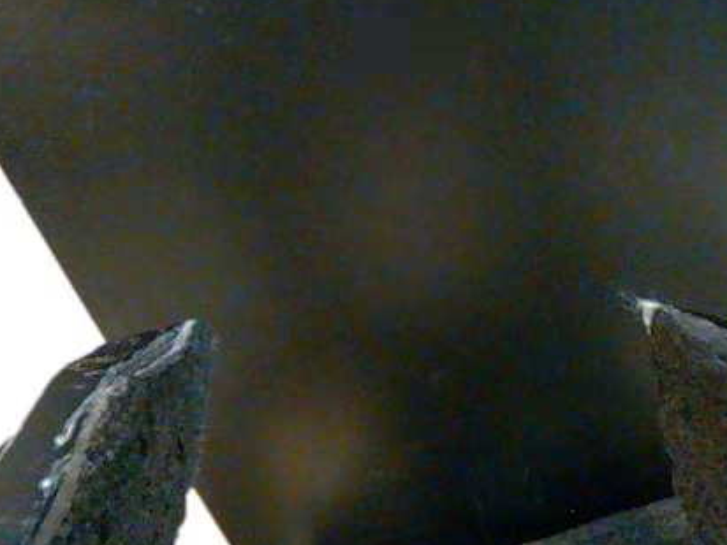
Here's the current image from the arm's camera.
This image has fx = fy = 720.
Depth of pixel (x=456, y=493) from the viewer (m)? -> 0.373
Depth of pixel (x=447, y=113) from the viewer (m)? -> 0.227
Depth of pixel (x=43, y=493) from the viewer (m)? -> 0.064
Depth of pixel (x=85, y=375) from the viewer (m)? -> 0.081
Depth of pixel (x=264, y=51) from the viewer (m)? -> 0.198
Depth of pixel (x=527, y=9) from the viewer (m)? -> 0.211
